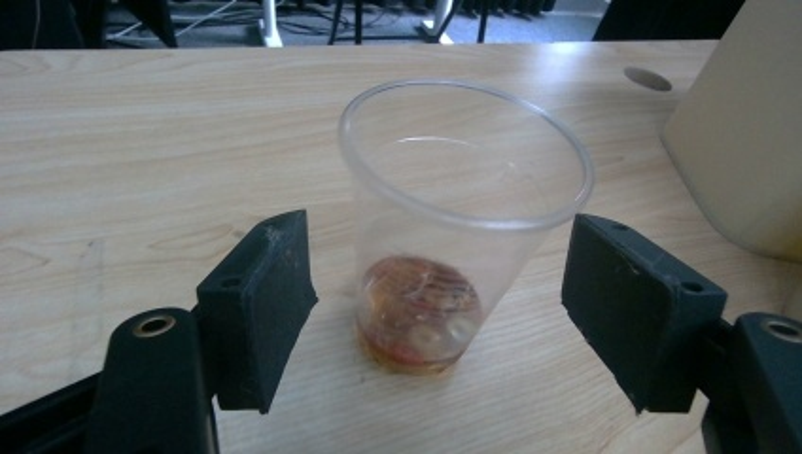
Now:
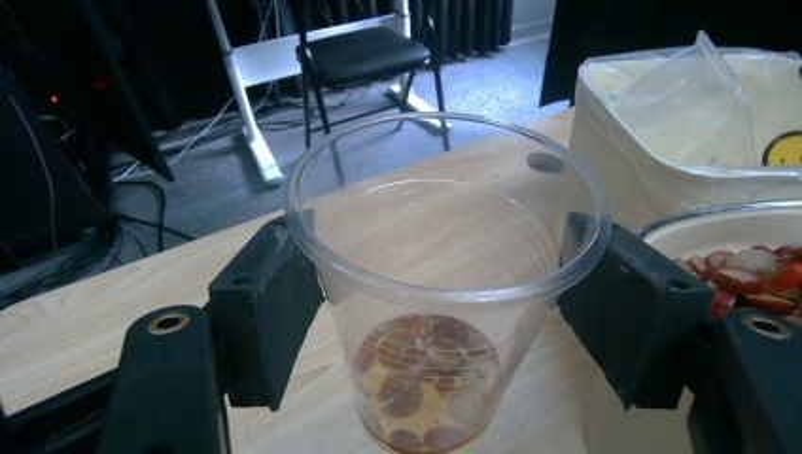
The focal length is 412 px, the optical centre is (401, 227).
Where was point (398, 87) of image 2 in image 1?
[431, 24]
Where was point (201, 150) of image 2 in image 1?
[209, 32]
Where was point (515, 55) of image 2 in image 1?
[554, 25]
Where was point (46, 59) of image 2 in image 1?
out of view
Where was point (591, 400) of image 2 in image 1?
hidden
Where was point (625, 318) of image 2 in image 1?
on the gripper
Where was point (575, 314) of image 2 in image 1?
on the gripper
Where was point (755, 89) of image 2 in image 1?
out of view
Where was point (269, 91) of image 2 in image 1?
out of view
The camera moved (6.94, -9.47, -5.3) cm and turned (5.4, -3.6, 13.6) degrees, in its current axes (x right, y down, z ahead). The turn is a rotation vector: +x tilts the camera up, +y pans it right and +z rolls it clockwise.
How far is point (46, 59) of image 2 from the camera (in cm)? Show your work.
In image 1: out of view, so can't triangulate
Estimated depth: about 140.5 cm
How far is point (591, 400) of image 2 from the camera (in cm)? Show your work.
In image 1: hidden, so can't triangulate
Estimated depth: about 26.0 cm
